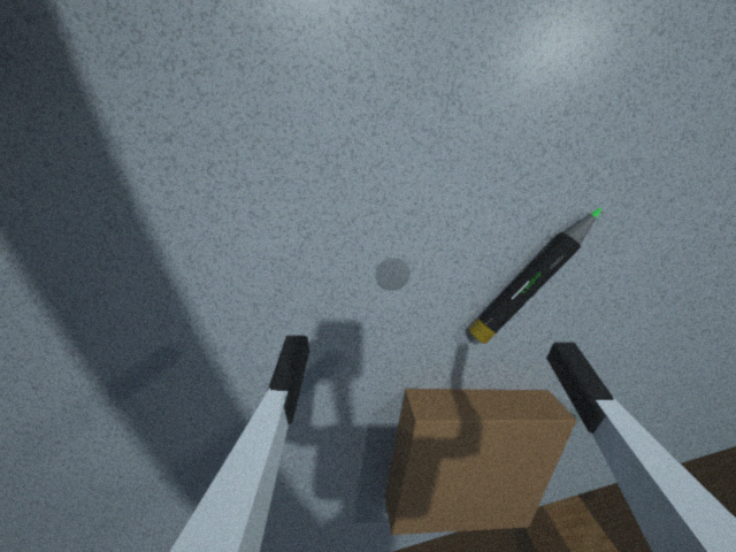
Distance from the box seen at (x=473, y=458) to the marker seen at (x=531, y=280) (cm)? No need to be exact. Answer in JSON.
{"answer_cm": 16}
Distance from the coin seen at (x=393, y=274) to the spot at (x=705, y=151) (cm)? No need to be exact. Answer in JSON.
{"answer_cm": 25}
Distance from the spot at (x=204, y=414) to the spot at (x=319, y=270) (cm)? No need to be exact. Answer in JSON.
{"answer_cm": 16}
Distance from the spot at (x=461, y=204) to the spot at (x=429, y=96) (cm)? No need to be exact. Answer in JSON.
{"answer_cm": 7}
